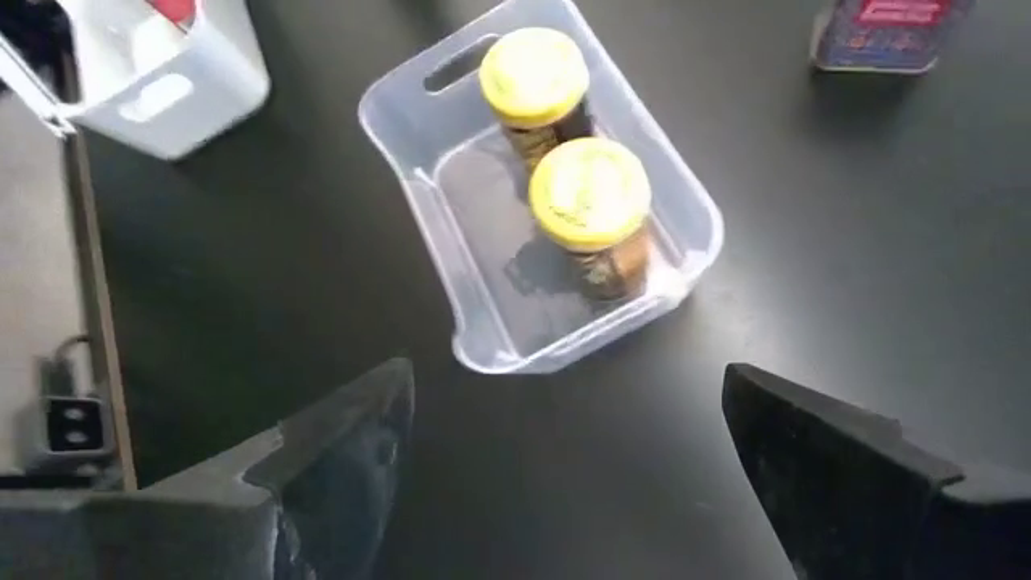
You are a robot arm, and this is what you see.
> Before the grasp: does the jar near (588, 182) fit within a 0.76 inches grip aperture? (Y/N)
N
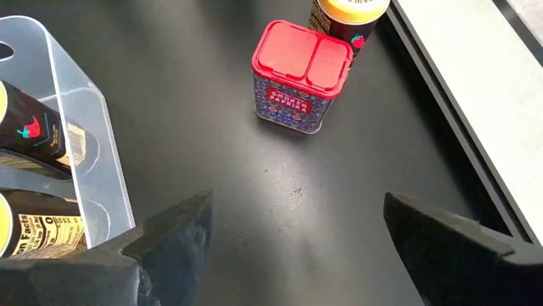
> Before the grasp: does the red-topped jar fit within a 4 inches grip aperture? (Y/N)
Y
